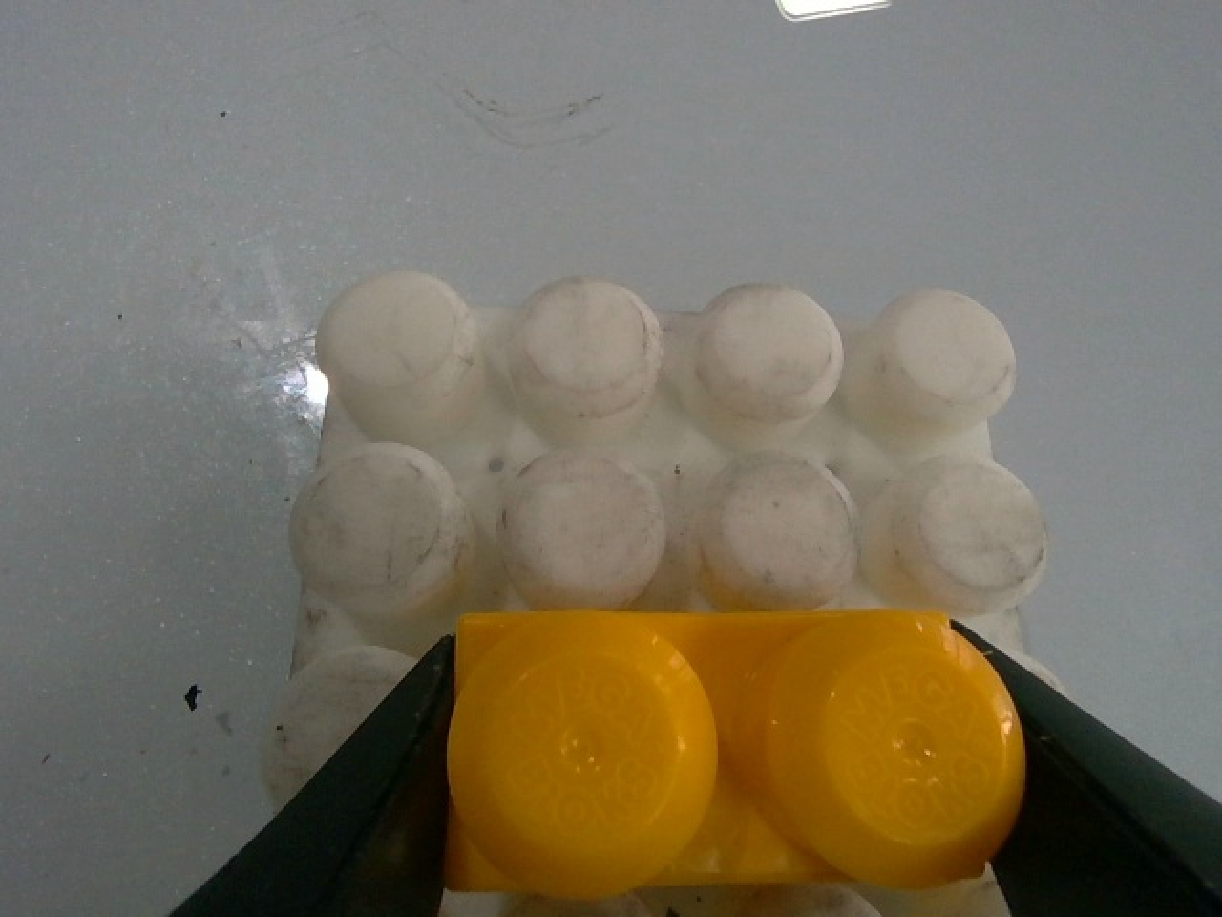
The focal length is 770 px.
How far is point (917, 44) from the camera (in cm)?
19.3
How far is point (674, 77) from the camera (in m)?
0.185
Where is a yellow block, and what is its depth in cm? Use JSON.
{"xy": [634, 749], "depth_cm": 7.3}
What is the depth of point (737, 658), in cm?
8.7
